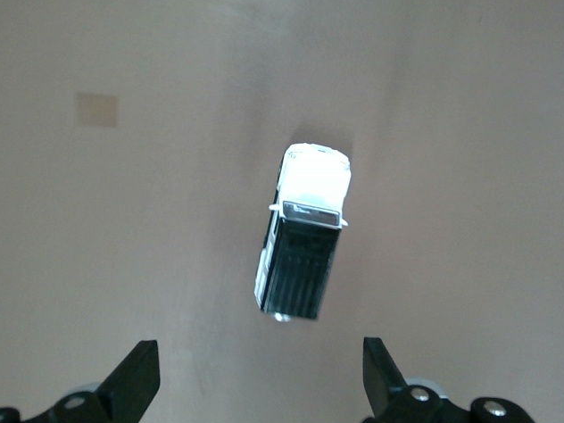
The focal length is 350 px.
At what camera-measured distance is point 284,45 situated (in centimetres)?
25.1

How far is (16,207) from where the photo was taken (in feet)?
0.87

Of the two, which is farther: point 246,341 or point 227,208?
point 246,341

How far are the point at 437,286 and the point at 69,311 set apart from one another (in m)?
0.31

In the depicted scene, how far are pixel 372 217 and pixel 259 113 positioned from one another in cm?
12.2

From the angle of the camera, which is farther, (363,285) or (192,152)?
(363,285)

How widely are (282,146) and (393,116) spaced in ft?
0.29

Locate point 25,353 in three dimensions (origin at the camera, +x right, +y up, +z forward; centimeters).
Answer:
(-21.7, -12.1, 29.1)

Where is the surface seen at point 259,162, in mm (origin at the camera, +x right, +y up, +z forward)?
(-18, 38, 268)

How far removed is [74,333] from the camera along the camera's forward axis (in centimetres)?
29.0

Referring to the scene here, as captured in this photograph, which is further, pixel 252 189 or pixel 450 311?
pixel 450 311

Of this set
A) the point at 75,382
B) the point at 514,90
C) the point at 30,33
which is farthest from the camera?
the point at 75,382

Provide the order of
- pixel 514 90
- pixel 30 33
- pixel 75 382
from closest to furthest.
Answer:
pixel 30 33, pixel 514 90, pixel 75 382

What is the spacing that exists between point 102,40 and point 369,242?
25.1cm

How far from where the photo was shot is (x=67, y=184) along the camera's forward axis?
0.26 metres

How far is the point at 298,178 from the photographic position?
24.4 centimetres

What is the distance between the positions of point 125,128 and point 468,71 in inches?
10.34

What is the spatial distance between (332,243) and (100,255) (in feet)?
0.61

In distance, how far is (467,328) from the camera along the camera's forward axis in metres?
0.31

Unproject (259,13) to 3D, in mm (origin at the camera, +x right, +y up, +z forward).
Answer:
(-16, 141, 246)

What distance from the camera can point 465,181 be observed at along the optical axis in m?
0.28

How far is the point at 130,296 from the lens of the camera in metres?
0.28

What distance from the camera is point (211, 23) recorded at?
0.25 metres
